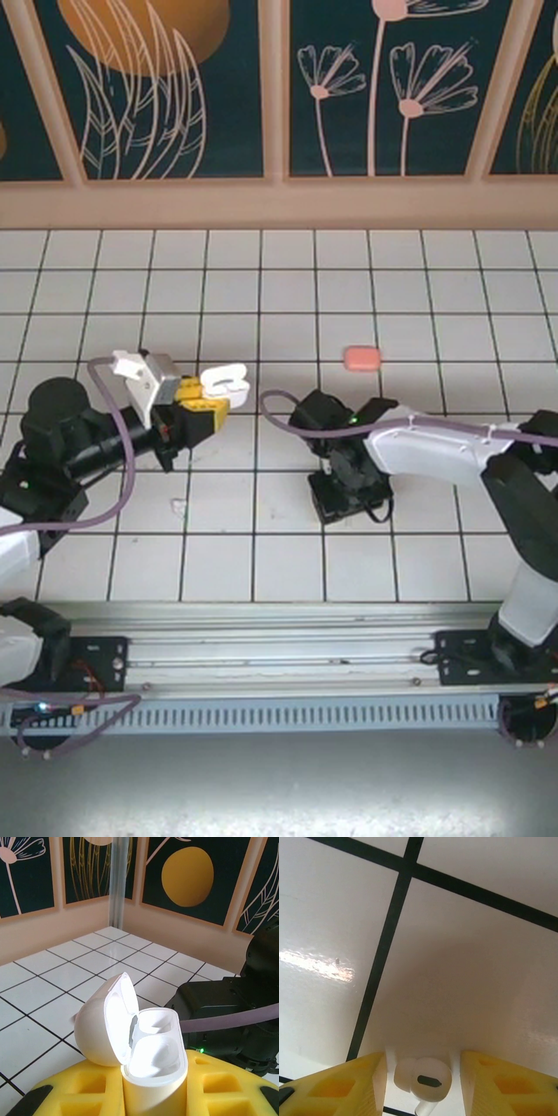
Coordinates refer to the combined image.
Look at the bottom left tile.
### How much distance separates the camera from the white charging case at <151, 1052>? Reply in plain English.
8.1 cm, roughly.

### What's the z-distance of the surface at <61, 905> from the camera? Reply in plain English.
It's roughly 69.7 cm from the lens.

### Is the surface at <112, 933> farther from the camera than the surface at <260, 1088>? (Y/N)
Y.

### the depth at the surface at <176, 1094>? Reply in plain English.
Roughly 6.7 cm from the viewpoint.

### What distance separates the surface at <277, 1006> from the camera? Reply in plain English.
Roughly 12.7 cm.

